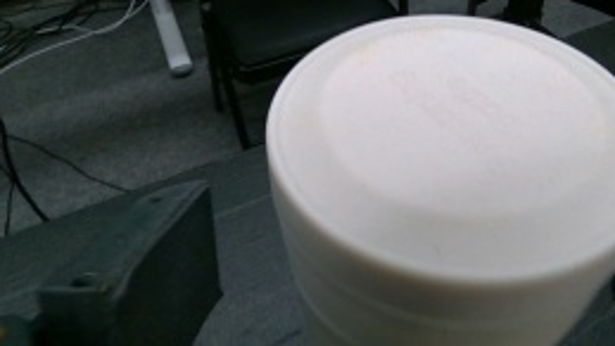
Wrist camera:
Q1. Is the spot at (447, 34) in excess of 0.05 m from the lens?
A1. yes

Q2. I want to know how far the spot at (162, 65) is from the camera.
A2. about 1.99 m

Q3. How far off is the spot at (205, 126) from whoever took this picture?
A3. about 1.74 m

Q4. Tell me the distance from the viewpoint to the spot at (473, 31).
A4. about 0.10 m

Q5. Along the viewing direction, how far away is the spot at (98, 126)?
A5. about 1.79 m

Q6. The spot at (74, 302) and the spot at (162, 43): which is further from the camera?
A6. the spot at (162, 43)

